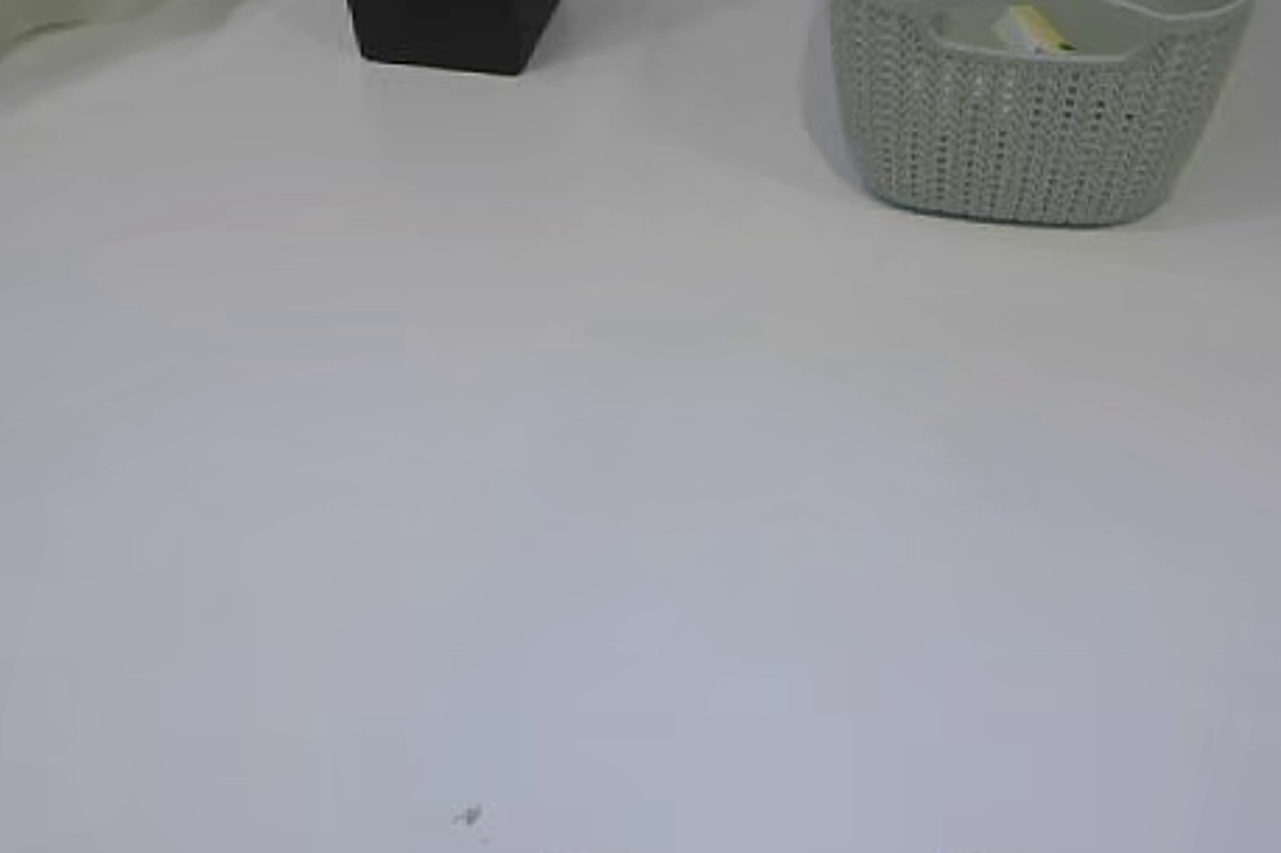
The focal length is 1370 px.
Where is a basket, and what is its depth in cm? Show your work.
Position in the image: (1041, 127)
Endpoints: (840, 113), (1212, 113)
Size in pixels = 1212 − 840 = 372 px
Actual size ≈ 13.4 cm
Distance = focal length × actual size / size in pixels = 1370 × 13.4 / 372 = 49.3 cm
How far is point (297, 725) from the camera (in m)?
0.390
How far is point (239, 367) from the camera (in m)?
0.482
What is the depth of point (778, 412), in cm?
46.7
